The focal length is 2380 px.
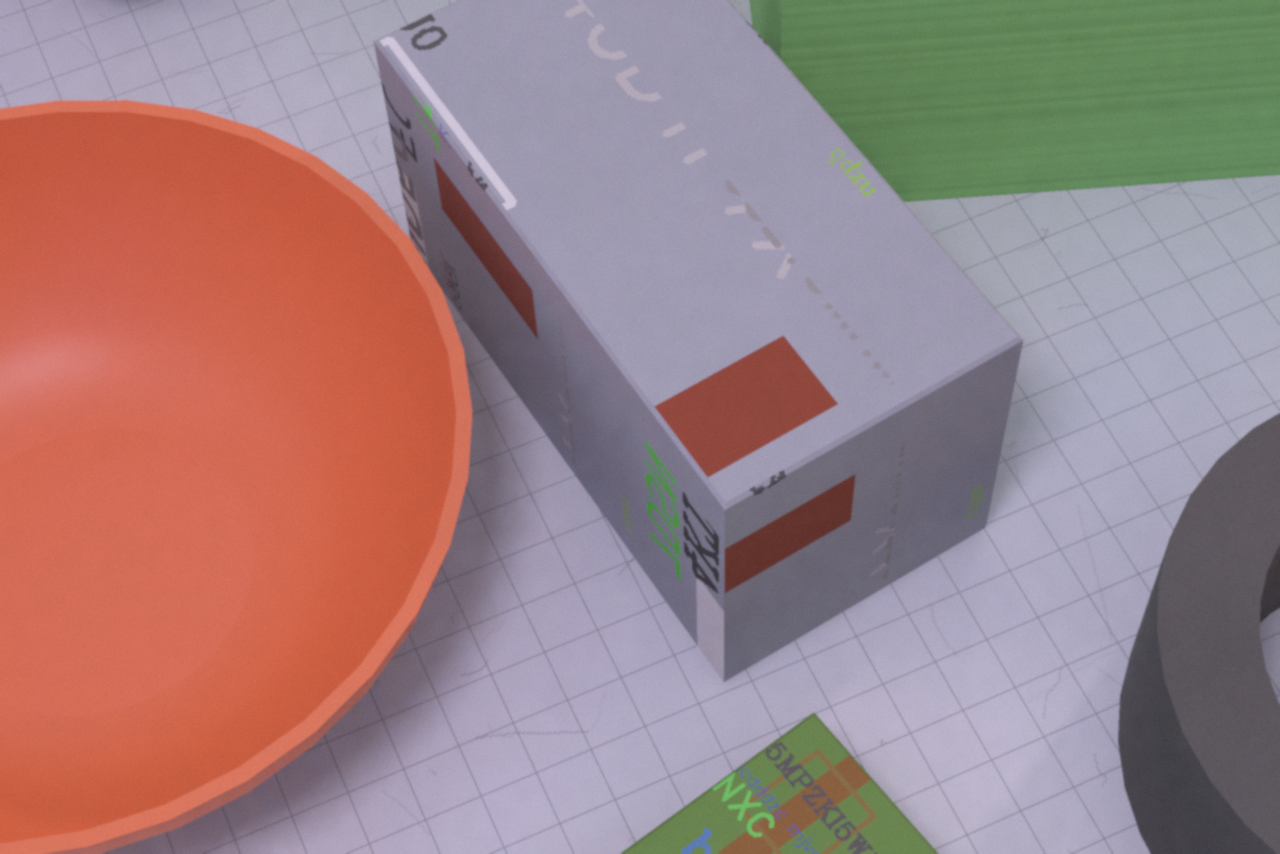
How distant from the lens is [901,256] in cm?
43.7

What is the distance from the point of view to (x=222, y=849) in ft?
1.496

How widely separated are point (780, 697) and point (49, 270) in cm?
17.8

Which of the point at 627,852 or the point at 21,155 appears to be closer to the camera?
the point at 627,852

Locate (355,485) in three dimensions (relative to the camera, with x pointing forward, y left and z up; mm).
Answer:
(481, 58, -12)

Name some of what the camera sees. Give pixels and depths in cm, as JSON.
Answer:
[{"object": "box", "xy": [702, 302], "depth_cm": 43.2}]

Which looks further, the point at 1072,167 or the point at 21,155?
the point at 1072,167

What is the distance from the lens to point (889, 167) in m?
0.520

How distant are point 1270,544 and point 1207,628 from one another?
0.070 feet

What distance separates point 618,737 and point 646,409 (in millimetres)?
77

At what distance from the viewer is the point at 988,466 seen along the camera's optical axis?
463mm

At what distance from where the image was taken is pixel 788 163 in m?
0.448

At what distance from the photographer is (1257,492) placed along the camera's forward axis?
0.435 meters

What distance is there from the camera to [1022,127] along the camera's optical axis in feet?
1.677

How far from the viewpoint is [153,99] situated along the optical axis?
1.813 feet

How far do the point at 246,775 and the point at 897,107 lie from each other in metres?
0.201

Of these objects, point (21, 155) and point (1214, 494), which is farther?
point (21, 155)

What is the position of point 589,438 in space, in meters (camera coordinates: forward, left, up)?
(0.470, 0.010, -0.002)
